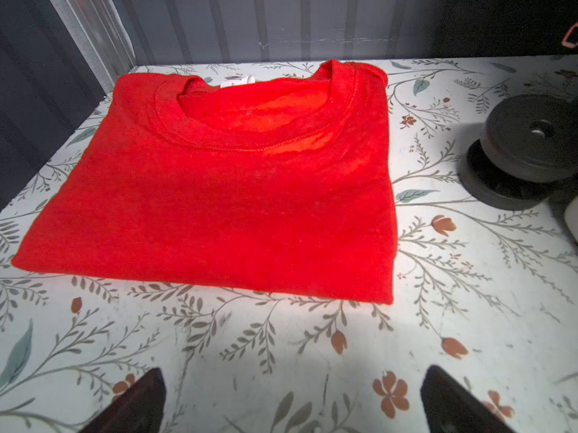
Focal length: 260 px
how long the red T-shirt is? ~23.7 cm
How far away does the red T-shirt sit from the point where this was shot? ~18.0 cm
